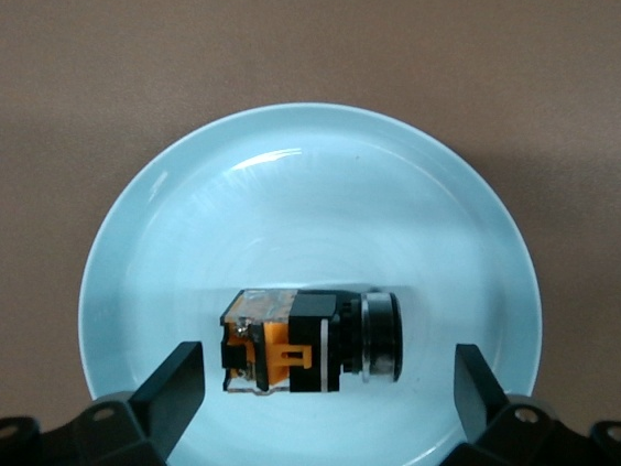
**To line the gripper up with the blue plate near (143, 236) along the image's horizontal axis, should it move left or right?**
left

**With the blue plate near (143, 236) as reference, answer right or left: where is the orange switch near (311, 340) in the image?**
right

**The blue plate near (143, 236) is the goal: which vertical direction on screen gets the orange switch near (311, 340) there?**
up

